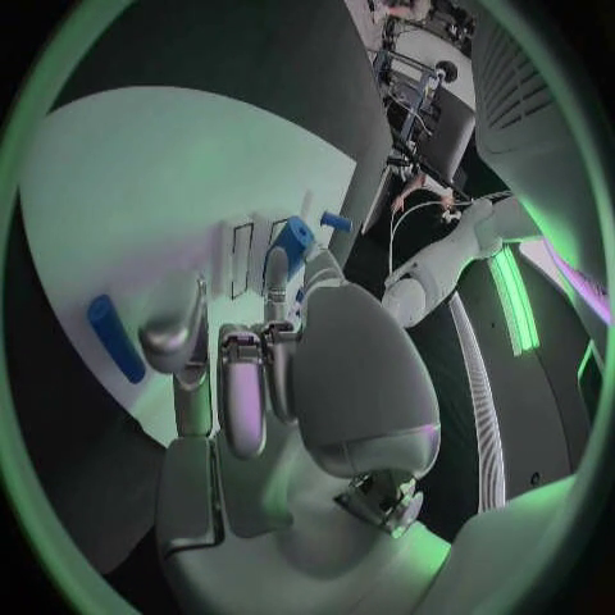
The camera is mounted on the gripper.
1. Depth comparison between the spot at (452,247) and the spot at (404,151): which is farther? Format: JSON
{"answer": "spot at (404,151)"}
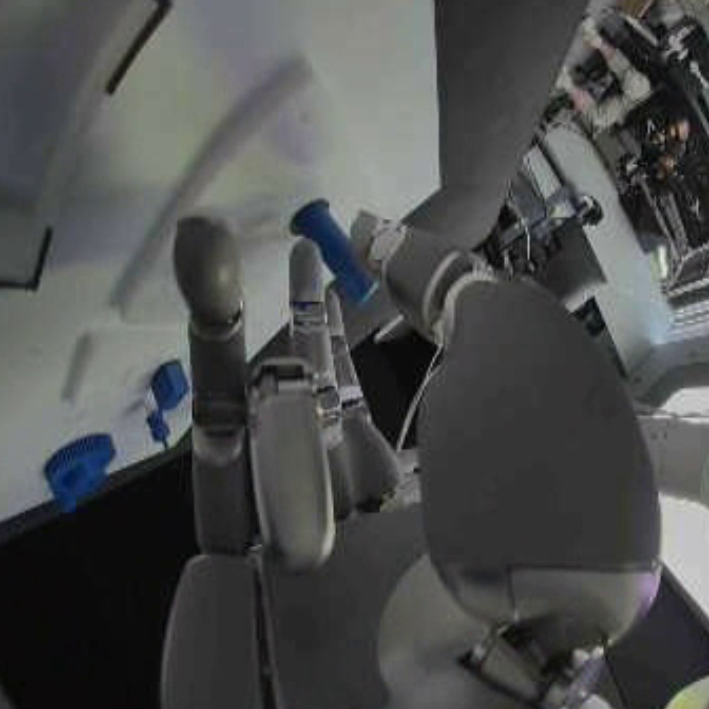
2. Depth comparison between the spot at (349,258) and the small blue peg @ (167,387): which is farther? Format: JSON
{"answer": "small blue peg @ (167,387)"}
